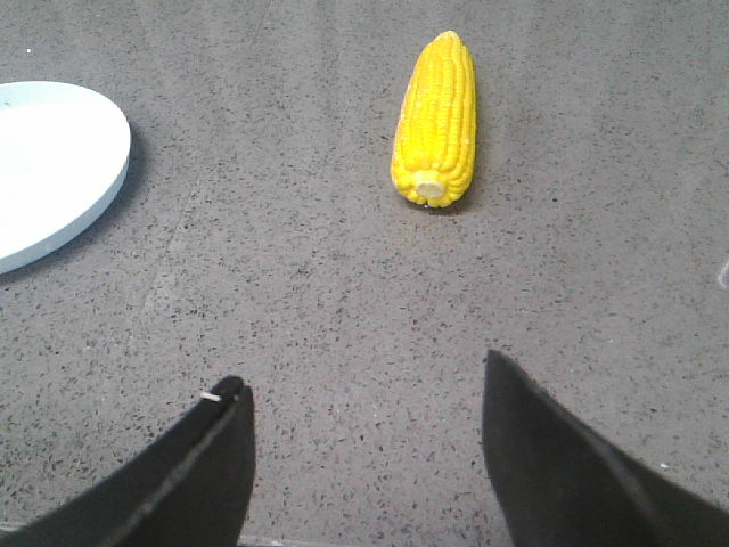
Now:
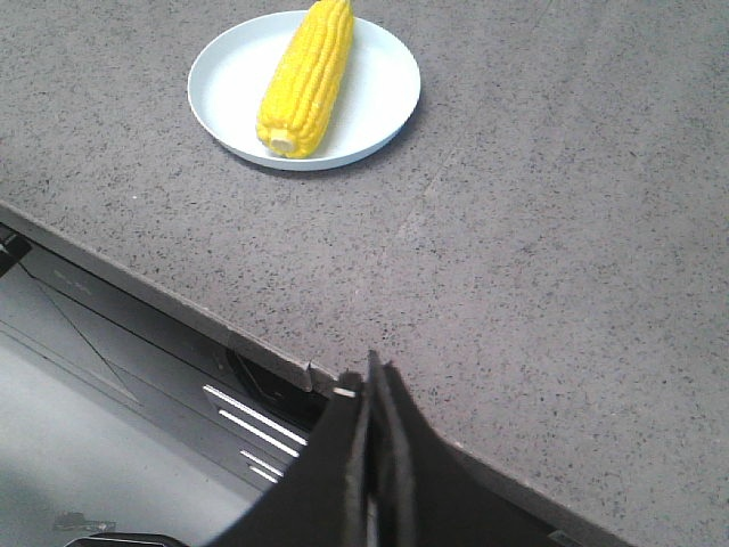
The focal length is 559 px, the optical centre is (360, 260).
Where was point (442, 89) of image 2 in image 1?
[165, 130]
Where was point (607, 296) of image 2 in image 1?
[400, 290]
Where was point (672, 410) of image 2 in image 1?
hidden
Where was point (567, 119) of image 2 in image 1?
[309, 122]
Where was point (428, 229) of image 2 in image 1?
[182, 288]
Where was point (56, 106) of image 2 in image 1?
out of view
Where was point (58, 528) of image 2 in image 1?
out of view
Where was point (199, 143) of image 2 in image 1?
out of view
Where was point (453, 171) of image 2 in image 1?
[198, 213]
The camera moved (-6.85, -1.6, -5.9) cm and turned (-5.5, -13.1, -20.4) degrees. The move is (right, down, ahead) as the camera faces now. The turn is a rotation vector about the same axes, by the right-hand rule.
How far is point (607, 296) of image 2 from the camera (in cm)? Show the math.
Match in image 1: (400, 290)
Lens distortion: small
With the camera's turn undone = (400, 290) rotated by (5.5, 13.1, 20.4) degrees = (526, 273)
Disparity in x = 526 − 607 = -81 px
Pixels from centre = 526 − 360 = 166 px
Depth = (focal length × move right − pixels from centre × move ahead) / disparity = (559 × (-6.85) − 166 × (-5.9)) / (-81) = (-3829.15 − (-979.4)) / (-81) = -2849.75 / (-81) = 35.2 cm
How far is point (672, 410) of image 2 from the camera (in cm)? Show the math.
Match in image 1: hidden, so can't triangulate
Depth ≈ 32.0 cm
